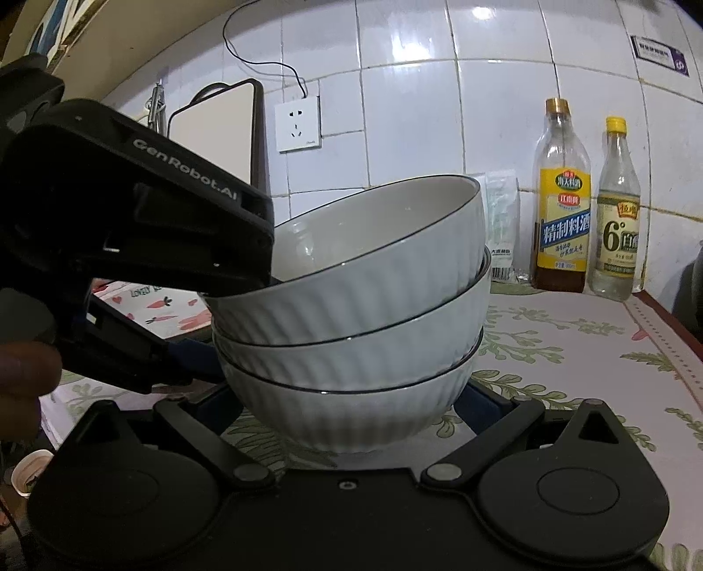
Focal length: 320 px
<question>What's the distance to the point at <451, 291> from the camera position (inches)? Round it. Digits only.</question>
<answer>3</answer>
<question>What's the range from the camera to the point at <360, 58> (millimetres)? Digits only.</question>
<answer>413</answer>
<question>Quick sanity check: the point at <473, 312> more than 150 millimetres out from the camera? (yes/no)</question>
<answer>No</answer>
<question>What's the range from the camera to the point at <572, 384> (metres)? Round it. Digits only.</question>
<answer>0.18</answer>
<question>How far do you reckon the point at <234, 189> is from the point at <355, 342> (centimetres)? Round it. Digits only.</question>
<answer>5</answer>
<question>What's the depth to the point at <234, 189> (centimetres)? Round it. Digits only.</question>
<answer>8</answer>
